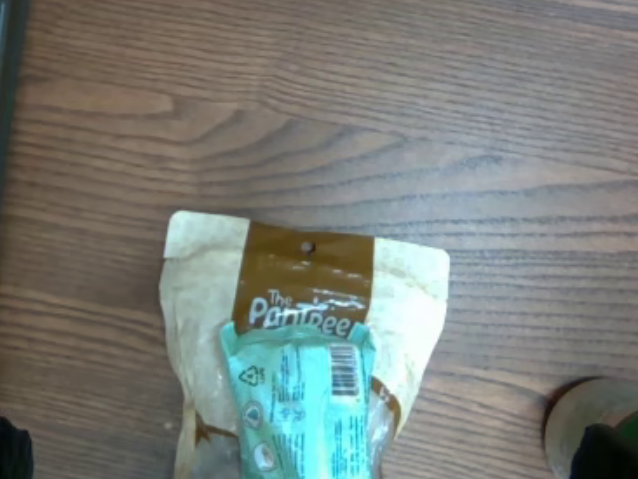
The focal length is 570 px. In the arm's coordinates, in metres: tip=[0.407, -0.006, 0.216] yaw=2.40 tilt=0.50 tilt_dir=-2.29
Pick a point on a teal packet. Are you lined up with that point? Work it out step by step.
Teal packet: pixel (298, 368)
Where the gripper would land: (295, 334)
Offset right in the image ≈ 0.002 m
Offset up in the image ≈ -0.016 m
Image right, in the arm's axes = (cos(yaw), sin(yaw)) = (cos(2.40), sin(2.40)) = (-0.737, 0.675)
Image up, in the arm's axes = (-sin(yaw), cos(yaw)) = (-0.675, -0.737)
Move = offset right × image right + offset up × image up = 0.002 × (-0.737, 0.675) + (-0.016) × (-0.675, -0.737) = (0.009, 0.013) m
Target = tip + move = (0.407, -0.006) + (0.009, 0.013) = (0.416, 0.007) m
Distance to move = √(0.009² + 0.013²) = 0.016 m
Lined up (within 0.02 m)? 0.016 < 0.02, so yes
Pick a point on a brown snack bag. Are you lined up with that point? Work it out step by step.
Brown snack bag: pixel (260, 276)
Where the gripper would land: (295, 334)
Offset right in the image ≈ -0.019 m
Offset up in the image ≈ 0.028 m
Image right, in the arm's axes = (cos(yaw), sin(yaw)) = (cos(2.40), sin(2.40)) = (-0.737, 0.675)
Image up, in the arm's axes = (-sin(yaw), cos(yaw)) = (-0.675, -0.737)
Move = offset right × image right + offset up × image up = -0.019 × (-0.737, 0.675) + 0.028 × (-0.675, -0.737) = (-0.005, -0.033) m
Target = tip + move = (0.407, -0.006) + (-0.005, -0.033) = (0.402, -0.039) m
Distance to move = √((-0.005)² + (-0.033)²) = 0.033 m
Lined up (within 0.02 m)? 0.033 ≥ 0.02, so no
